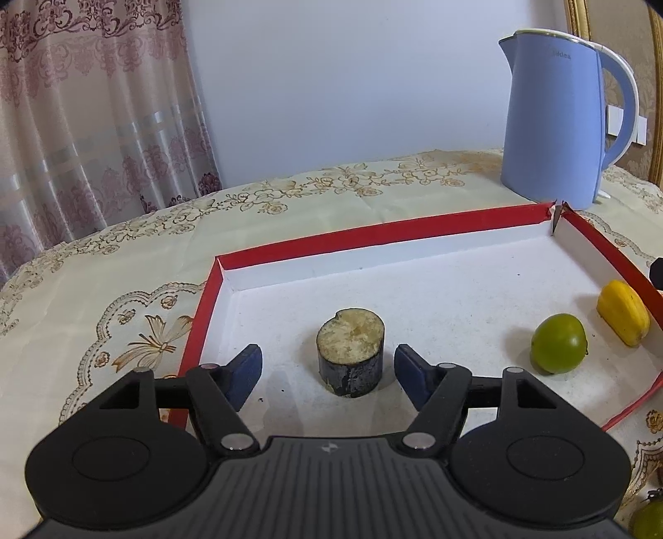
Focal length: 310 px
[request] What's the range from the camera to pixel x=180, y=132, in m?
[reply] 0.968
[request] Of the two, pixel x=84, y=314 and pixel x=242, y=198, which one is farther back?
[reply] pixel x=242, y=198
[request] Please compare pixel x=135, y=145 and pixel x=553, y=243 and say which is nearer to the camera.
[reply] pixel x=553, y=243
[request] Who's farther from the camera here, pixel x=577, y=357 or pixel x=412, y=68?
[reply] pixel x=412, y=68
